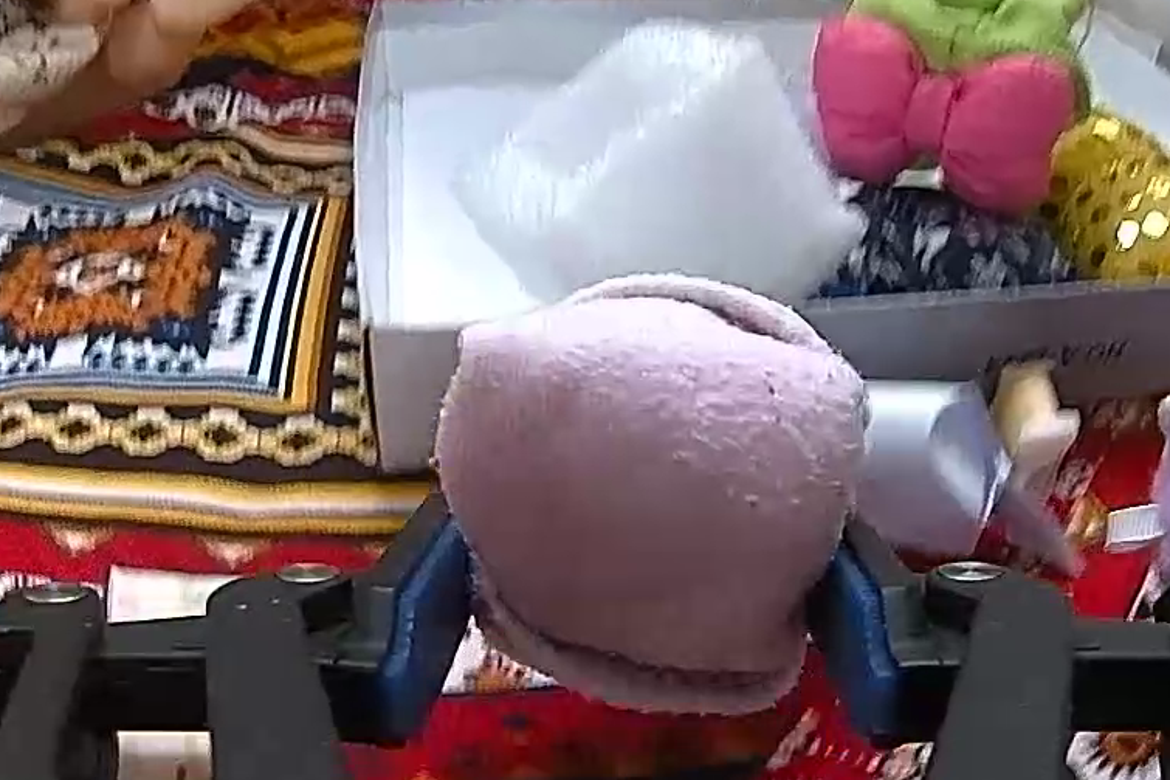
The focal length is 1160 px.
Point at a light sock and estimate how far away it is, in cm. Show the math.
Pixel: (654, 475)
Edge pixels: (436, 443), (843, 534)
Span in pixels = sqrt((843 - 436)^2 + (534 - 443)^2) = 417 px
Physical span: about 4.6 cm
Distance = focal length * physical span / span in pixels = 1160 * 4.6 / 417 = 12.8 cm
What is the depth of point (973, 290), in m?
0.253
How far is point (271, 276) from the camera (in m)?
0.290
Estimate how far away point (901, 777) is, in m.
0.167
